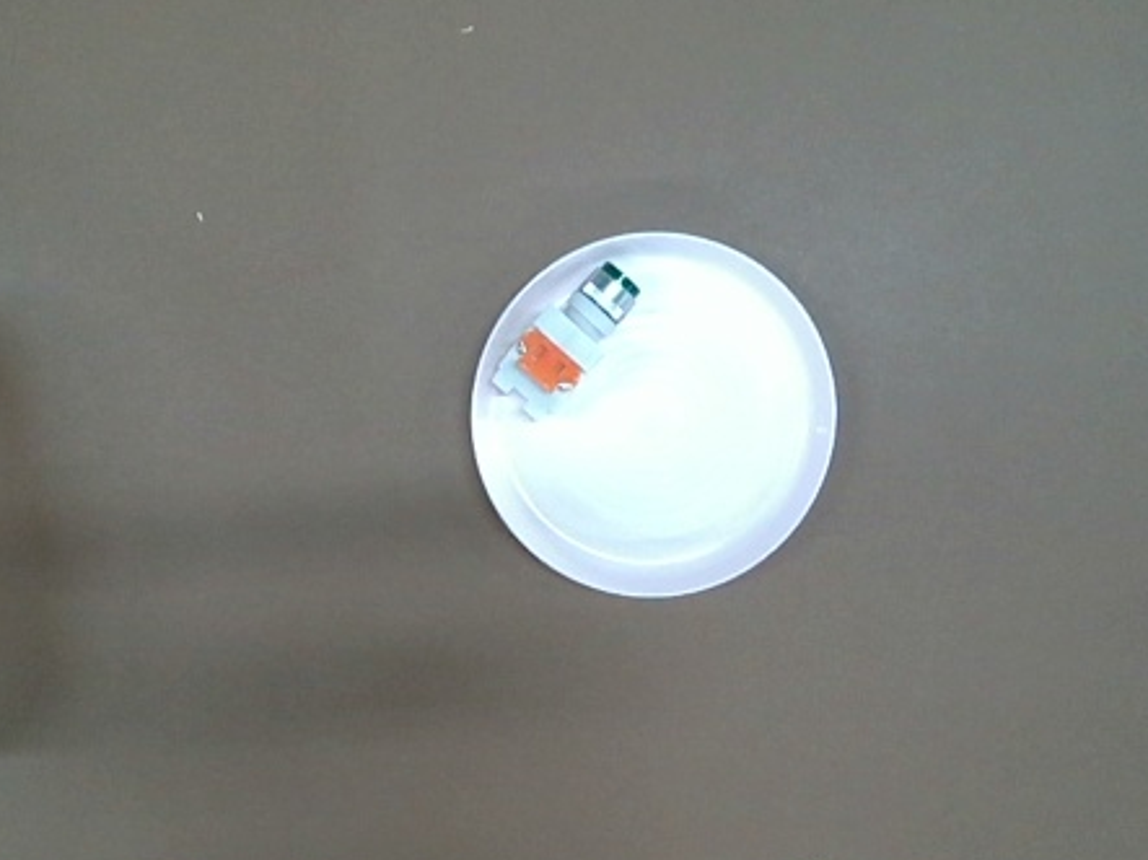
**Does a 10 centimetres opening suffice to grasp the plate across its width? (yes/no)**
no

